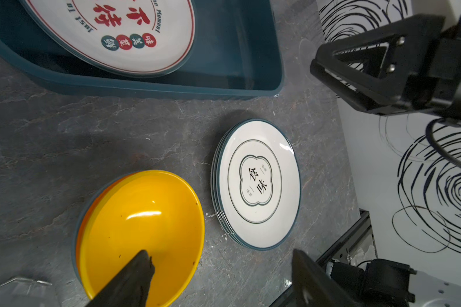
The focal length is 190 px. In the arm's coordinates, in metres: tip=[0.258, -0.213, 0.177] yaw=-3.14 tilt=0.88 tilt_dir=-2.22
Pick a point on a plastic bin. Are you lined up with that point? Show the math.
Plastic bin: pixel (234, 42)
Spot straight below the gripper: (140, 222)
Offset right in the image ≈ 0.157 m
Offset up in the image ≈ 0.290 m
Image right, in the arm's axes = (cos(yaw), sin(yaw)) = (cos(-3.14), sin(-3.14)) = (-1.000, -0.002)
Image up, in the arm's axes = (-sin(yaw), cos(yaw)) = (0.002, -1.000)
Move = offset right * image right + offset up * image up = 0.157 * (-1.000, -0.002) + 0.290 * (0.002, -1.000) = (-0.156, -0.290) m
Goal = tip + move = (0.258, -0.213) + (-0.156, -0.290) = (0.102, -0.503) m
Distance to move = sqrt((-0.156)^2 + (-0.290)^2) = 0.329 m
Lined up (within 0.02 m)? 0.329 >= 0.02, so no
